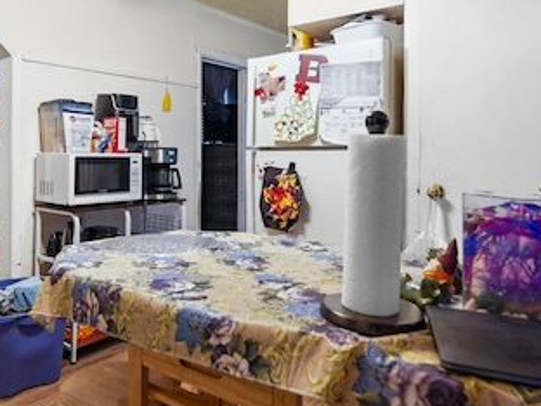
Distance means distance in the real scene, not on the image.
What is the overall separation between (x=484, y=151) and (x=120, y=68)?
8.38ft

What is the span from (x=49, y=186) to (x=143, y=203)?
633mm

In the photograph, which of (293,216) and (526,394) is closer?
(526,394)

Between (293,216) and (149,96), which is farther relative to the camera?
(149,96)

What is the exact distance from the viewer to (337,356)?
0.72 metres

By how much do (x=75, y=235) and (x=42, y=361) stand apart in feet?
2.28

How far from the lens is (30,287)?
240 centimetres

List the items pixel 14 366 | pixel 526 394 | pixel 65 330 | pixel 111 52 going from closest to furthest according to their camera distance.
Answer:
pixel 526 394 < pixel 14 366 < pixel 65 330 < pixel 111 52

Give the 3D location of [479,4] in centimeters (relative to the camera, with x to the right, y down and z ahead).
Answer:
(91, -90, 212)

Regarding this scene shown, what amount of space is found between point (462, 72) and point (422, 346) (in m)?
1.77

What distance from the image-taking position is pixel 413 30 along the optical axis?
2257 millimetres

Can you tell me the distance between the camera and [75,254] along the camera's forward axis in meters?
1.20

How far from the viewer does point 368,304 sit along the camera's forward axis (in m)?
0.79

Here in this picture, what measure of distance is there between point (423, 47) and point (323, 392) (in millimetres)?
1949

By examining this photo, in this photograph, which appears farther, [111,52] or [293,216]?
[111,52]

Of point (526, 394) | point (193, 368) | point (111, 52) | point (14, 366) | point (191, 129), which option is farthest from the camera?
point (191, 129)

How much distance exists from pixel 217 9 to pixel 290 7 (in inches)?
70.1

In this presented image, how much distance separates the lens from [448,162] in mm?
2244

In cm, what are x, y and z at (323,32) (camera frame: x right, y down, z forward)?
(30, -104, 272)

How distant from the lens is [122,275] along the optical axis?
1031mm

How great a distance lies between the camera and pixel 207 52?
13.5 ft

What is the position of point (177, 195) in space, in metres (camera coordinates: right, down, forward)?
(-0.78, -0.07, 3.63)

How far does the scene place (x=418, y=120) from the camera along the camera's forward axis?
89.8 inches
